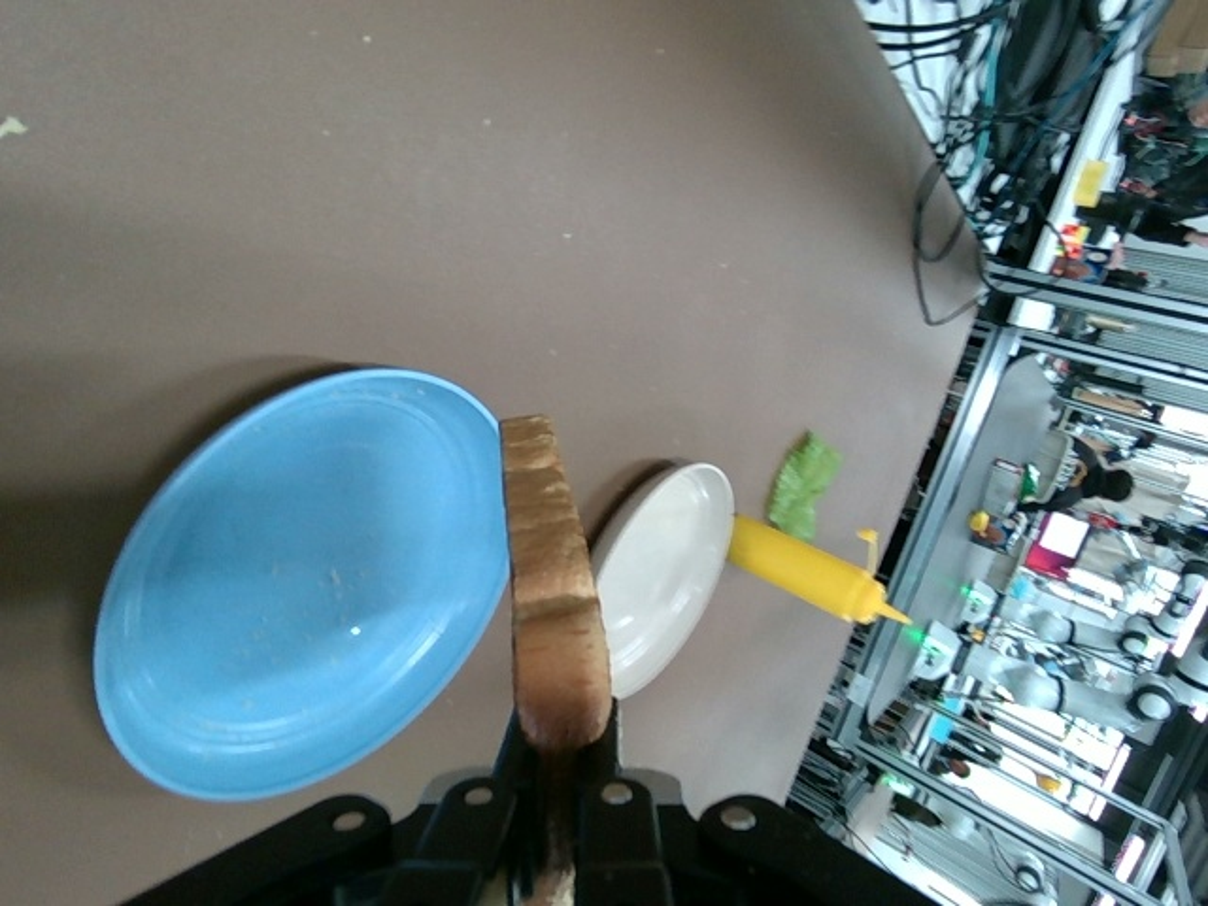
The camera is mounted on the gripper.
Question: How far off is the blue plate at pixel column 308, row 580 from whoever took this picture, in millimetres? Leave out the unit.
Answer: 325

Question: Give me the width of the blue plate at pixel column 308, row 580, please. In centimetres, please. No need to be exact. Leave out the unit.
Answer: 20

